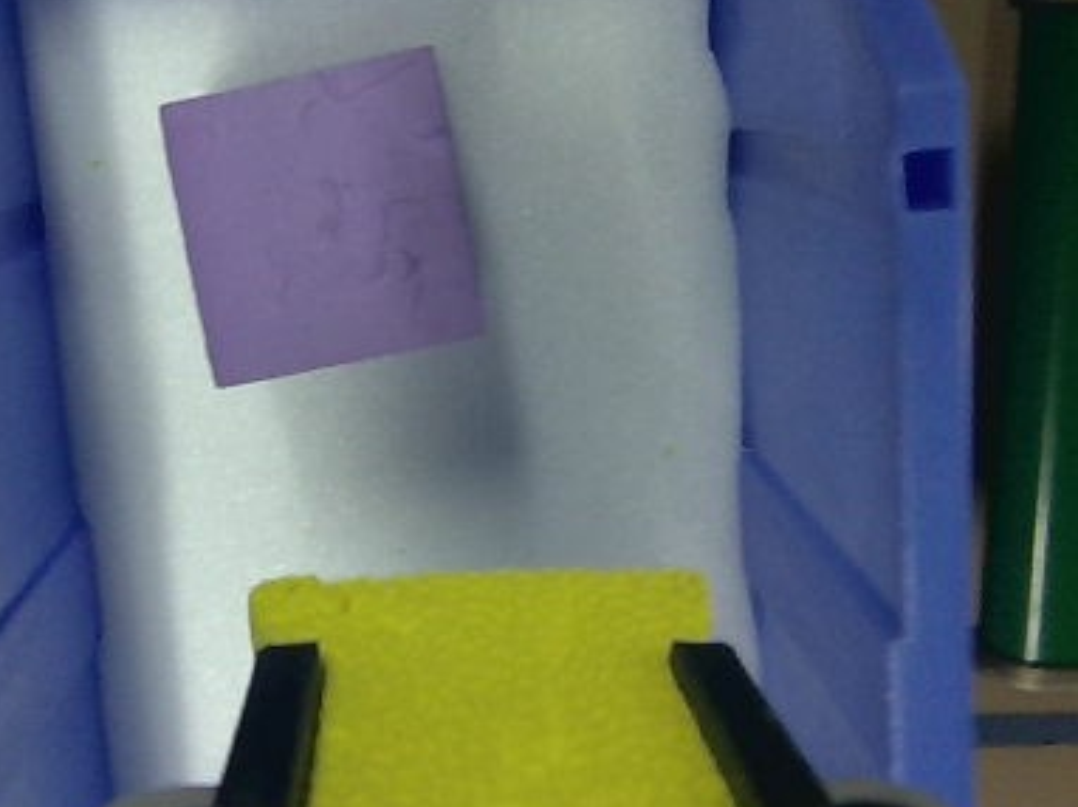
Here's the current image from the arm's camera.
object width the purple block at (317, 179)	56 mm.
closer to viewer the yellow block at (517, 774) vs the purple block at (317, 179)	The yellow block.
